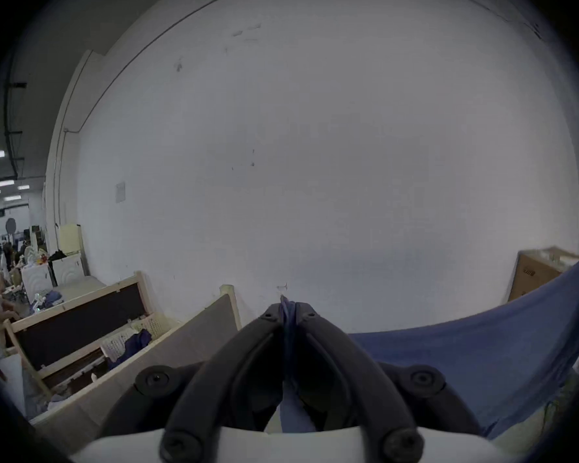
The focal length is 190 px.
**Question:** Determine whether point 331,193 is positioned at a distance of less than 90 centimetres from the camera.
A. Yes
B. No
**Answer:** A

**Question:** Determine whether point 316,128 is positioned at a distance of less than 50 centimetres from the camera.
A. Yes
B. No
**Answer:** B

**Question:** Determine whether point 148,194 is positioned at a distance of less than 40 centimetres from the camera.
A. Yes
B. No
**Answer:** B

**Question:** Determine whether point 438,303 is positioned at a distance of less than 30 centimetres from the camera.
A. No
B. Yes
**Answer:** A

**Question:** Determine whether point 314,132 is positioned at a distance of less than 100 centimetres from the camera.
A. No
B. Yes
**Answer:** B

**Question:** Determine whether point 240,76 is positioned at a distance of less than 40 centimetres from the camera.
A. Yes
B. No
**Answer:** B

